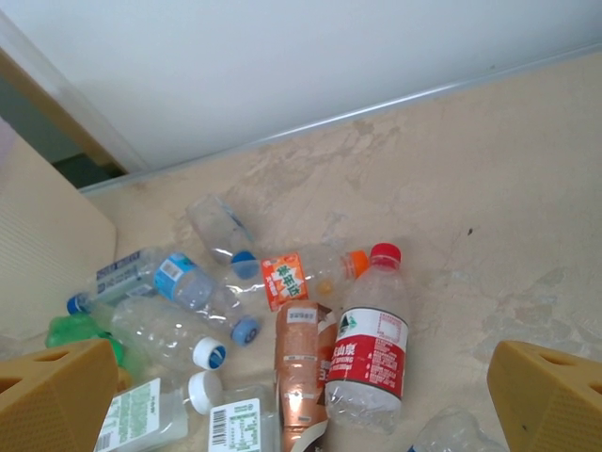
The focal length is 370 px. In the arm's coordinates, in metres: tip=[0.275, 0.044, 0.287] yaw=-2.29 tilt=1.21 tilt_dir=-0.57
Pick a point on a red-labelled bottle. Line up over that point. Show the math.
Red-labelled bottle: at (372, 353)
Where the gripper would land: below the image
Gap right in the image ≈ -0.023 m
Gap up in the image ≈ 0.081 m
Image right, in the arm's axes = (cos(yaw), sin(yaw)) = (cos(-2.29), sin(-2.29)) = (-0.659, -0.752)
Image up, in the arm's axes = (-sin(yaw), cos(yaw)) = (0.752, -0.659)
Move = gap right × image right + gap up × image up = -0.023 × (-0.659, -0.752) + 0.081 × (0.752, -0.659) = (0.076, -0.036) m
Target = tip + move = (0.275, 0.044) + (0.076, -0.036) = (0.351, 0.008) m
Distance to move = √(0.076² + (-0.036)²) = 0.084 m
Lined up before the move (within 0.02 m)? 0.084 ≥ 0.02, so no
